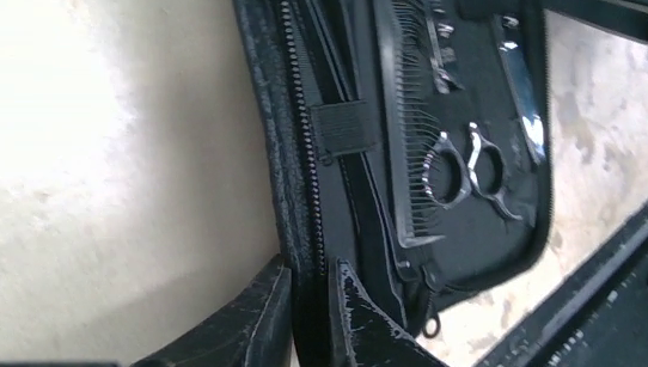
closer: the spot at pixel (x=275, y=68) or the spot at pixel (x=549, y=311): The spot at pixel (x=275, y=68)
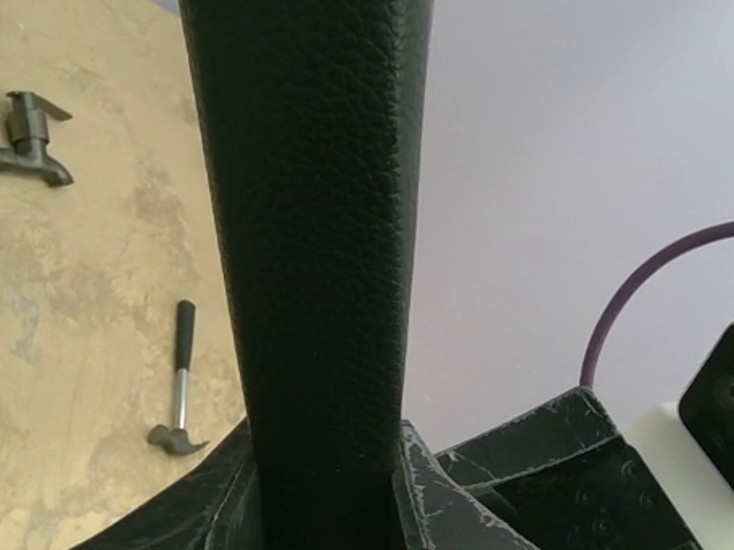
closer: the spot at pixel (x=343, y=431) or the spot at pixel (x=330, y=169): The spot at pixel (x=330, y=169)
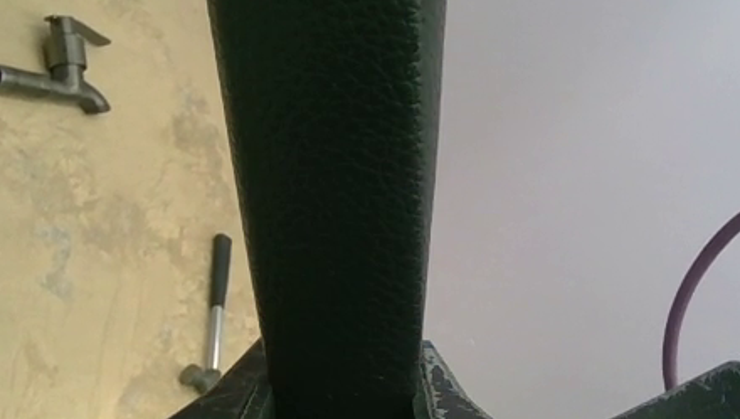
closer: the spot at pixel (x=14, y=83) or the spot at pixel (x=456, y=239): The spot at pixel (x=14, y=83)
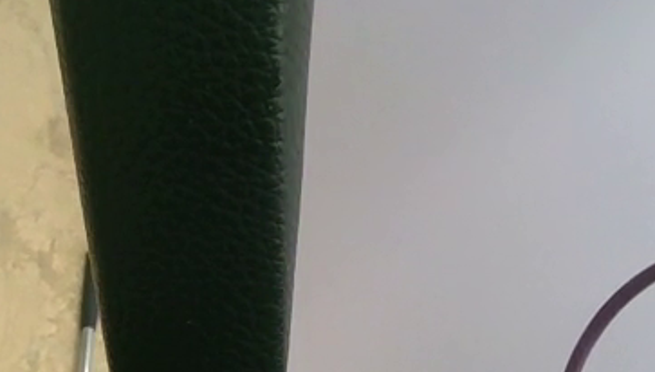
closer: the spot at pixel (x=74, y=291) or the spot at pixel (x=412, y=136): The spot at pixel (x=74, y=291)
